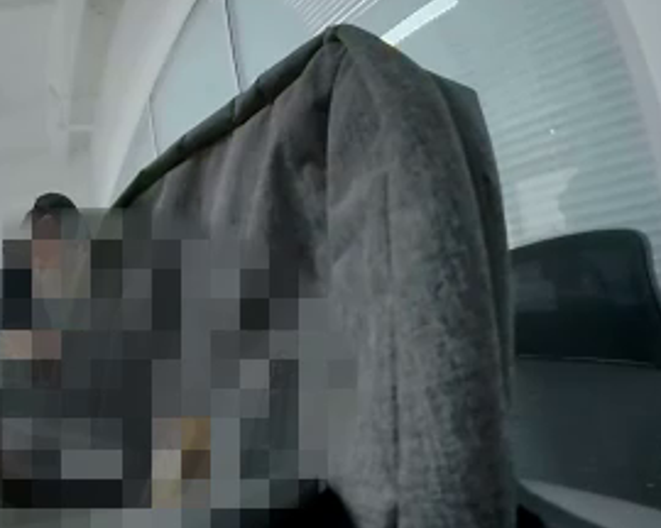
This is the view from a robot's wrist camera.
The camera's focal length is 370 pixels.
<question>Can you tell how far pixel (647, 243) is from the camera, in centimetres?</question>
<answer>Roughly 33.9 cm.</answer>
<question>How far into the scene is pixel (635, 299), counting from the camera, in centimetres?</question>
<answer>Roughly 34.1 cm from the viewpoint.</answer>
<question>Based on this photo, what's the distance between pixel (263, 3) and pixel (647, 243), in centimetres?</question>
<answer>About 130.7 cm, straight-line.</answer>
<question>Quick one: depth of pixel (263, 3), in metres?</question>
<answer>Roughly 1.131 m.</answer>
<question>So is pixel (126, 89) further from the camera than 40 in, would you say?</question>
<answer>Yep</answer>
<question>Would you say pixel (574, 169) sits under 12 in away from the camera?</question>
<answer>Nope</answer>
